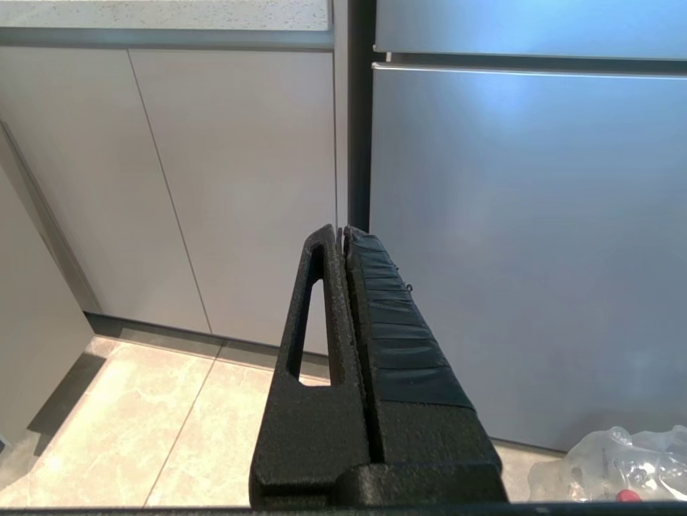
[request] Estimate how far from the lens the tiled floor seen at (152, 430) is. Roughly is fine.
[reply] ~917 mm
[request] Range to point (61, 370)? Roughly is fine.
[reply] ~909 mm
[request] Estimate depth: point (117, 337). Roughly is fine.
[reply] ~1074 mm
[request] Compute the depth of point (37, 310) in camera coordinates. Roughly is fine.
[reply] ~833 mm
[request] Quick one: depth of point (381, 31)? Roughly is fine.
[reply] ~482 mm
[request] How far away does point (281, 206) sit from the point where this was shot? Roughly is fine.
[reply] ~737 mm
[request] How far would I have to move to get from the tiled floor seen at (152, 430) to point (281, 206) in a straight line? Roughly is fine.
[reply] ~560 mm
